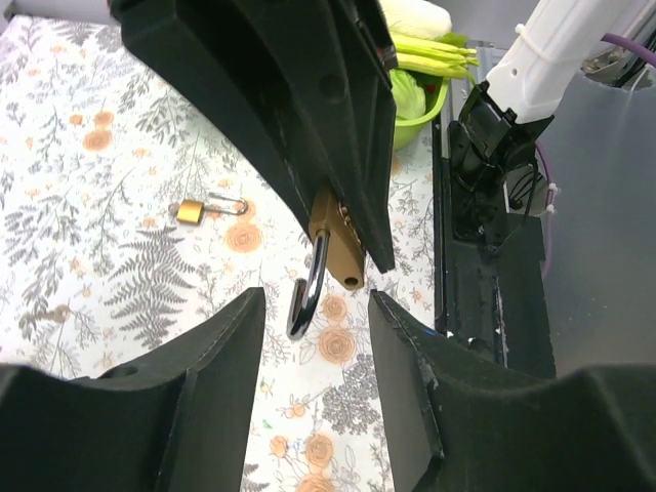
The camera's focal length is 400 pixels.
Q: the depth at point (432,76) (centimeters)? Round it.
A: approx. 52 cm
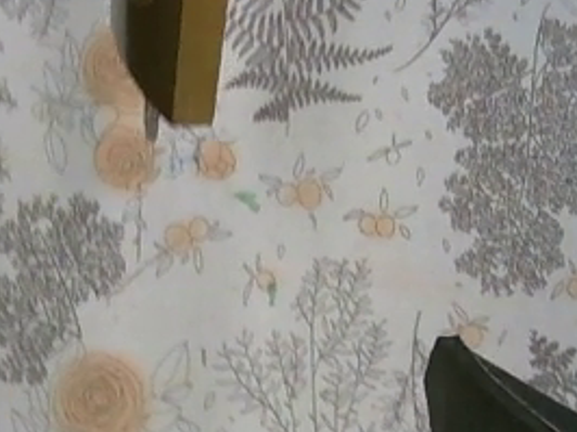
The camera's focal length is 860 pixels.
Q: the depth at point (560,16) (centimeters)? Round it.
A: approx. 41 cm
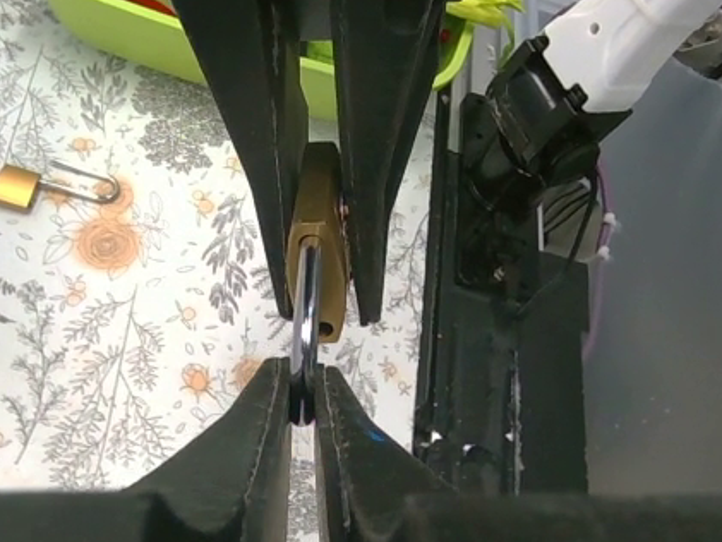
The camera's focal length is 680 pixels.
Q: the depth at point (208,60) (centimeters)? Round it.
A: approx. 13 cm
